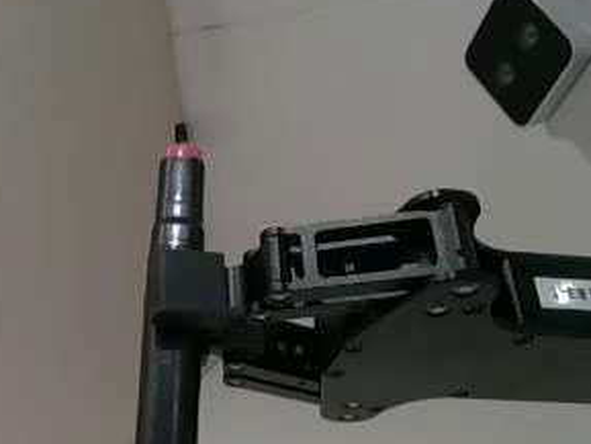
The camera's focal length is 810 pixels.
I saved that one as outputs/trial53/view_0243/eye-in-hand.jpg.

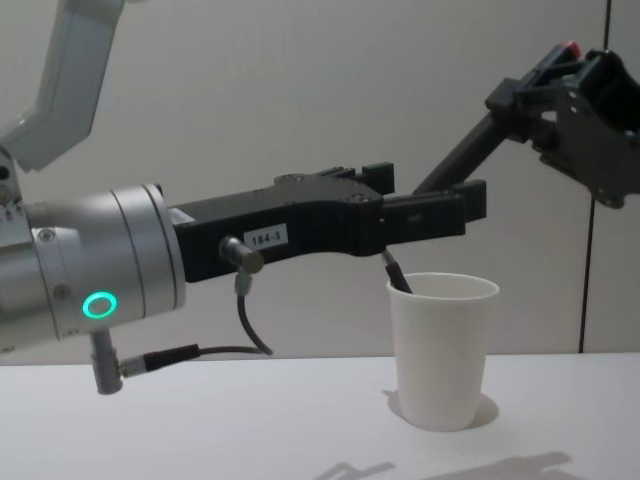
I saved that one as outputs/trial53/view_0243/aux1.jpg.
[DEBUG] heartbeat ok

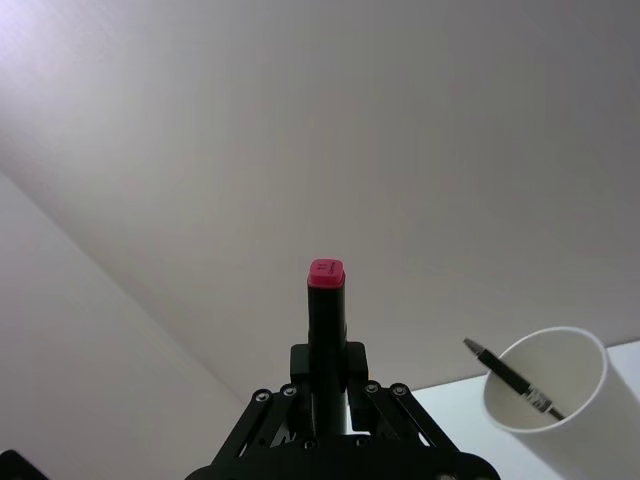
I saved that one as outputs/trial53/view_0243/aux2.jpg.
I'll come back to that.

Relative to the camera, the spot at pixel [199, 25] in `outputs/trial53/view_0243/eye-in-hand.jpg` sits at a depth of 779mm.
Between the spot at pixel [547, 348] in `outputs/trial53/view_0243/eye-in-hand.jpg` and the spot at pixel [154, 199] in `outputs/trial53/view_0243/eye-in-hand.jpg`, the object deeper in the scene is the spot at pixel [154, 199] in `outputs/trial53/view_0243/eye-in-hand.jpg`.
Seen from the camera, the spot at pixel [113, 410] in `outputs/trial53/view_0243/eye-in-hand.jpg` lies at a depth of 660mm.
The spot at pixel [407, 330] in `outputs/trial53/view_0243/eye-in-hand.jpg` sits 212mm from the camera.
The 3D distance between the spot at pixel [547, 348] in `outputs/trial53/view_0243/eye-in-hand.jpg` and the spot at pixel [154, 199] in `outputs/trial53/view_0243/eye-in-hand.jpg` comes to 555mm.
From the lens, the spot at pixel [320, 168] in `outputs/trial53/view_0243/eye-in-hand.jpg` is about 777mm away.
